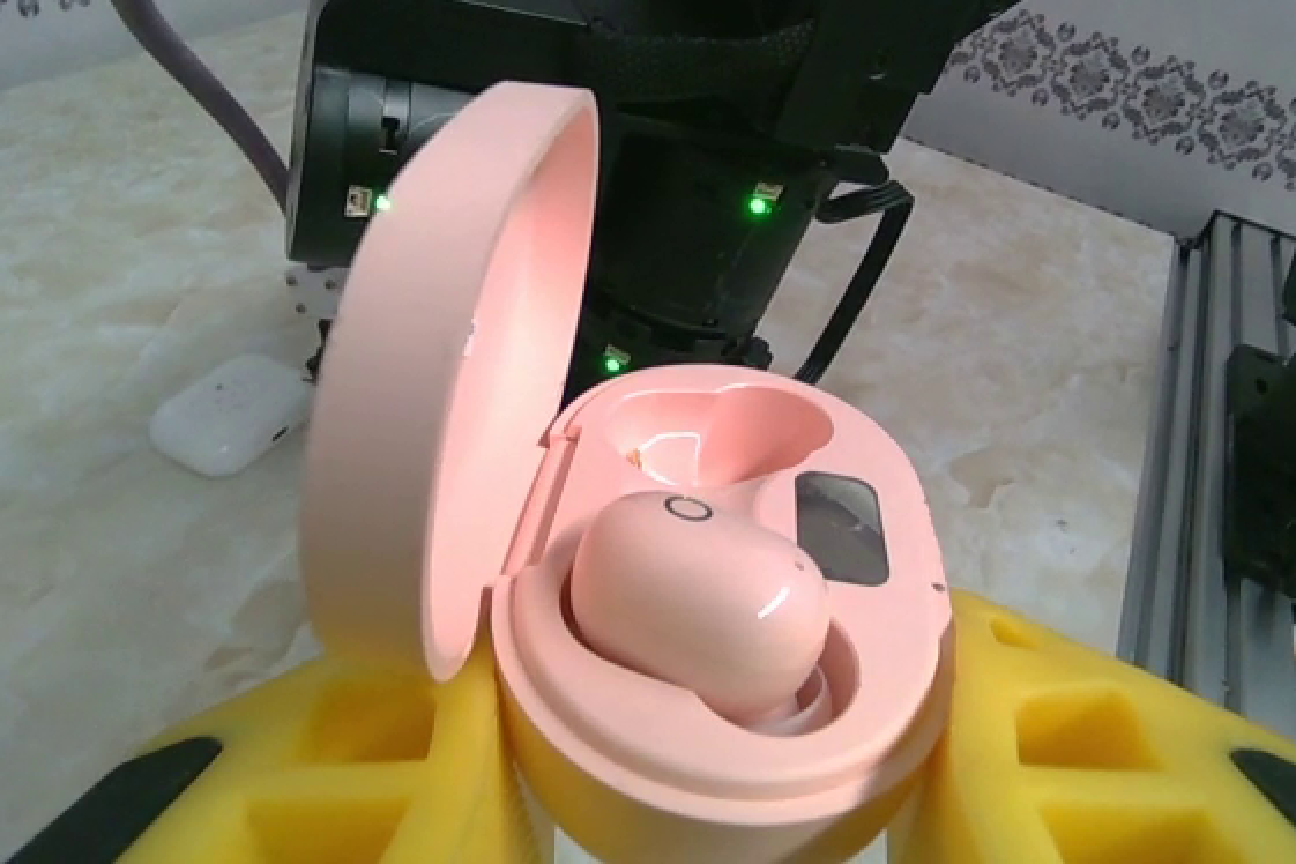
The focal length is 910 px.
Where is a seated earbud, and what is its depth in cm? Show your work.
Location: (691, 597)
Endpoints: (581, 541), (819, 658)
Apparent size = sqrt((819 - 581)^2 + (658 - 541)^2) = 265 px
True size: about 2.1 cm
Distance from the camera = focal length * true size / apparent size = 910 * 2.1 / 265 = 7.2 cm
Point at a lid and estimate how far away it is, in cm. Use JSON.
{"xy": [449, 343], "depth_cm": 5.3}
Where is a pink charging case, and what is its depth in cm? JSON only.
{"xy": [516, 481], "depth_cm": 8.6}
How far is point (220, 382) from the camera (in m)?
0.372
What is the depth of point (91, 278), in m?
0.441
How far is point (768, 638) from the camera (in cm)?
6.7
